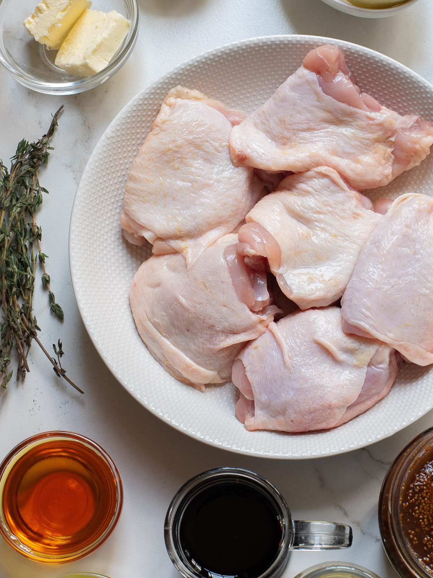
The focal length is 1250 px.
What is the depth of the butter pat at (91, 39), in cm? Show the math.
Edges: (113, 10), (71, 74)
True span ~ 4.7 cm
Apparent span = sqrt((113 - 71)**2 + (74 - 10)**2) = 77 px
Depth = focal length * true span / apparent span = 1250 * 4.7 / 77 = 76.3 cm
